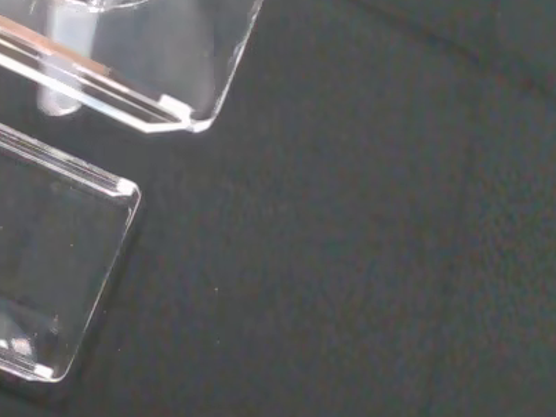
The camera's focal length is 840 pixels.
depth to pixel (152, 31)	7.3 in
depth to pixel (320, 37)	18.1 in
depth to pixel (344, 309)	15.5 in
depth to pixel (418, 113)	18.3 in
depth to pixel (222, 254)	15.1 in
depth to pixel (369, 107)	17.9 in
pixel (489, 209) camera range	17.9 in
